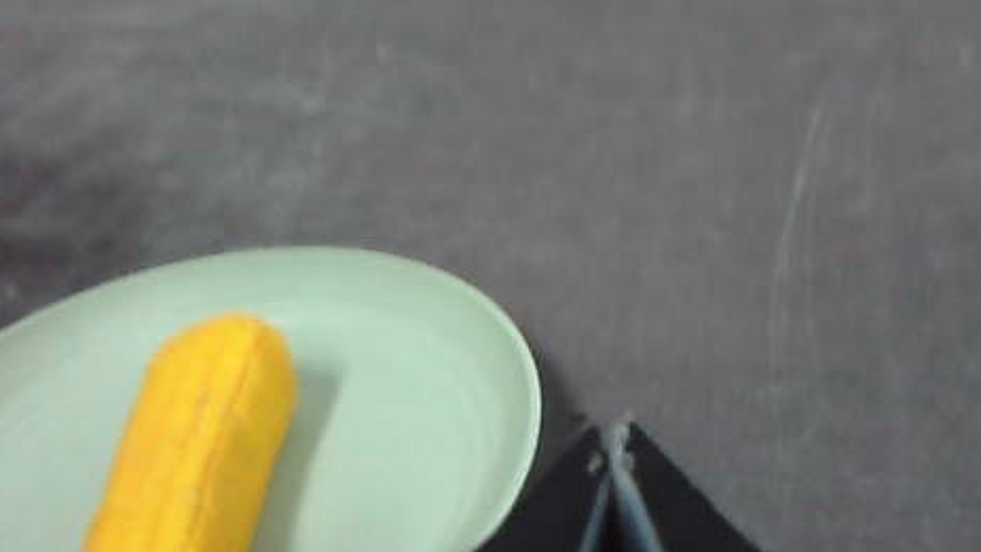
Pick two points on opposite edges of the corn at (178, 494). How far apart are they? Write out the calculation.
True size ~ 3.9 cm
Endpoints: (111, 475), (259, 517)
Apparent size = sqrt((259 - 111)**2 + (517 - 475)**2) = 154 px
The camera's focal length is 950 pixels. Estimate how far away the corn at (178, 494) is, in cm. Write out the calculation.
Depth = focal length * true size / apparent size = 950 * 3.9 / 154 = 24.1 cm
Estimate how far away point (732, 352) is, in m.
0.340
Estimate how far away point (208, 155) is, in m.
0.483
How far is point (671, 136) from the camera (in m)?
0.485
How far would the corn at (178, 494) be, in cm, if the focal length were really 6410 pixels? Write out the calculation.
Depth = focal length * true size / apparent size = 6410 * 3.9 / 154 = 162.3 cm
